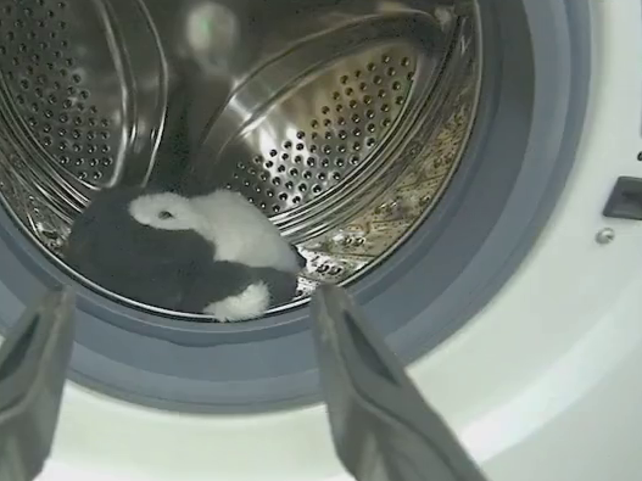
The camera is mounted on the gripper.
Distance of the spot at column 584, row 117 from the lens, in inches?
12.3 in
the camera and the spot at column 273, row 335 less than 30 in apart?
yes
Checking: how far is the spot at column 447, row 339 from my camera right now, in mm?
369 mm
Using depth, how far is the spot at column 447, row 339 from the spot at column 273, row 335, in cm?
11.5 cm
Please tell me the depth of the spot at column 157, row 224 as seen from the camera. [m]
0.455 m
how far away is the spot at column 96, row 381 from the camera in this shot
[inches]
13.3 in
